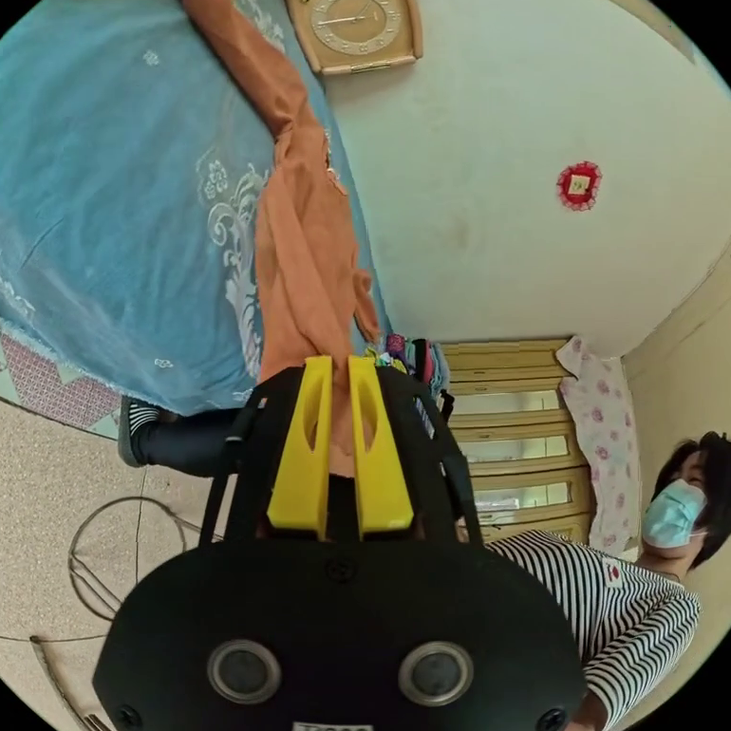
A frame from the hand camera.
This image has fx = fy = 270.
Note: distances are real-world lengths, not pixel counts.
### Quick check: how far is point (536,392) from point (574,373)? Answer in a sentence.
That's roughly 0.38 meters.

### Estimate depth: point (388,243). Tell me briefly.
1.33 meters, roughly.

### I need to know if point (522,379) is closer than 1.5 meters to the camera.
nope

